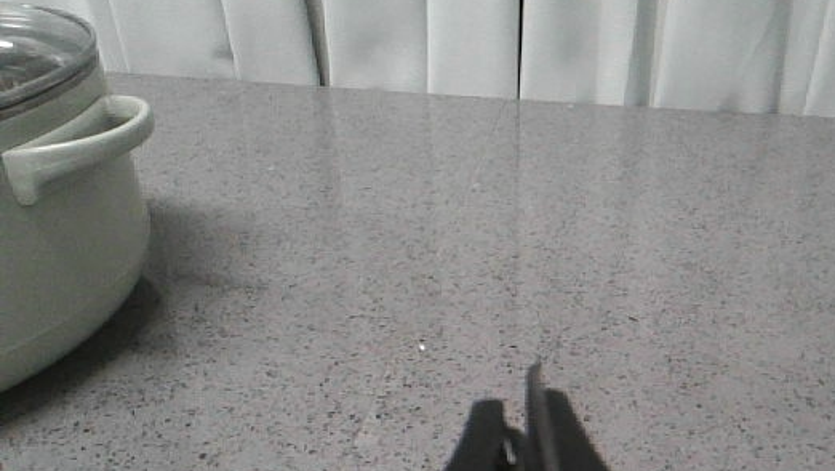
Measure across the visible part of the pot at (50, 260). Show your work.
Real size ≈ 17.3 cm
Edge pixels: (77, 18), (77, 345)
Size in the image = 345 - 18 = 327 px
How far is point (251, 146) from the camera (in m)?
0.650
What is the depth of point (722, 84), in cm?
73.1
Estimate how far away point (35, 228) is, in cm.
34.5
